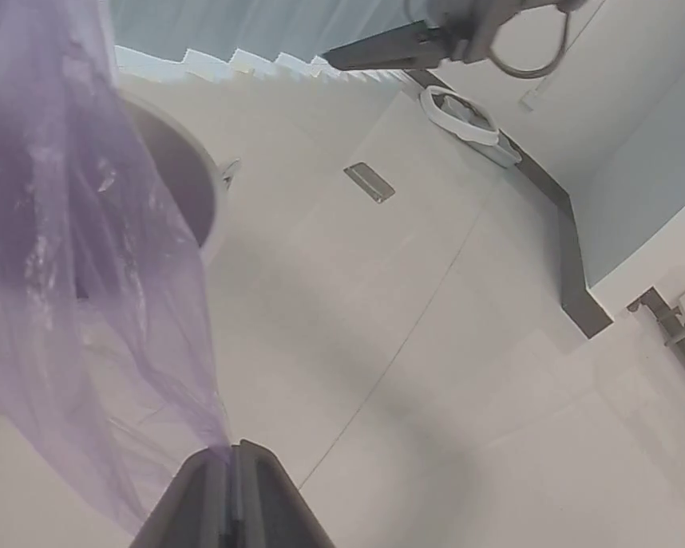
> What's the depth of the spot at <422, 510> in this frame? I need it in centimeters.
approx. 49.8 cm
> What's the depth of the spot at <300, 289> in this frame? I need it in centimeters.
approx. 62.2 cm
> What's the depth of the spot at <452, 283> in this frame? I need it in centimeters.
approx. 90.8 cm
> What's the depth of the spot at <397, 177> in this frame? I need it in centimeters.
approx. 111.2 cm
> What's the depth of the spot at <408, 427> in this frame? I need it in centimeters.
approx. 57.2 cm
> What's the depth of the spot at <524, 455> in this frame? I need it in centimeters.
approx. 68.8 cm
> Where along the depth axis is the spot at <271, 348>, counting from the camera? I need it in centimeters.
approx. 52.0 cm
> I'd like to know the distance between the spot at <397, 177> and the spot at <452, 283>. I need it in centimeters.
approx. 35.1 cm
